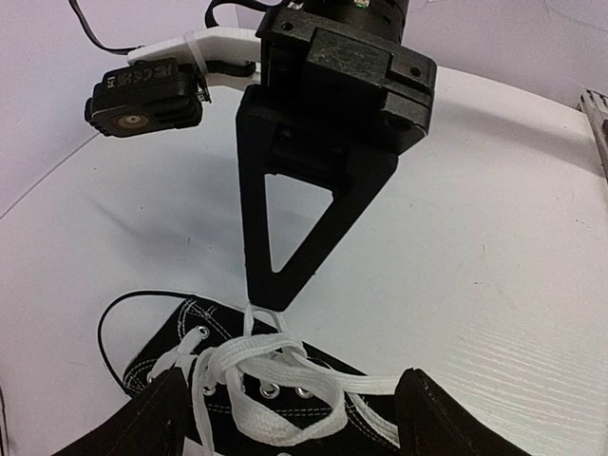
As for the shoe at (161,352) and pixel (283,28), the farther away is the shoe at (161,352).
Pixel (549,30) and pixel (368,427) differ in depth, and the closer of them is pixel (368,427).
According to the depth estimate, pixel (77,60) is 41.2 cm from the camera.
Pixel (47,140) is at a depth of 42.0 cm.
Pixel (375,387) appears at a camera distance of 13.6 cm.
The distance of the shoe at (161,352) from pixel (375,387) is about 11.8 cm.
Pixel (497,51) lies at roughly 42.4 cm from the camera.
